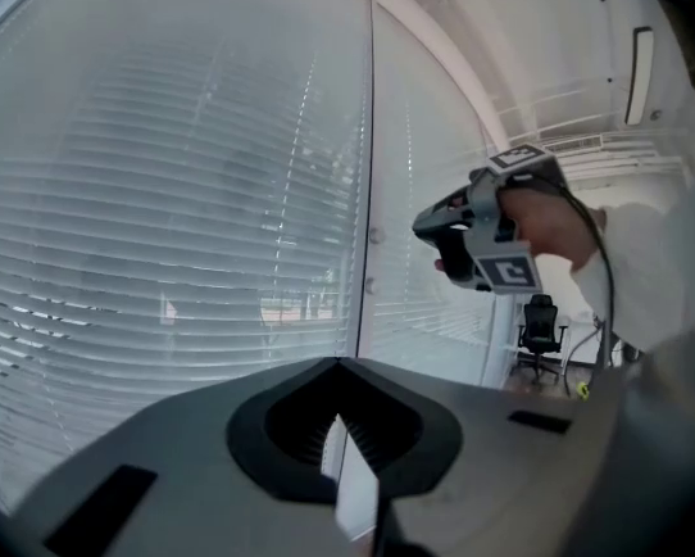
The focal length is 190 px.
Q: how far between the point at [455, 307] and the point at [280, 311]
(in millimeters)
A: 661 mm
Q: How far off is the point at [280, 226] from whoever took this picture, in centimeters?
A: 28.7 cm
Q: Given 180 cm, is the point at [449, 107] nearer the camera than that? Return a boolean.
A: true
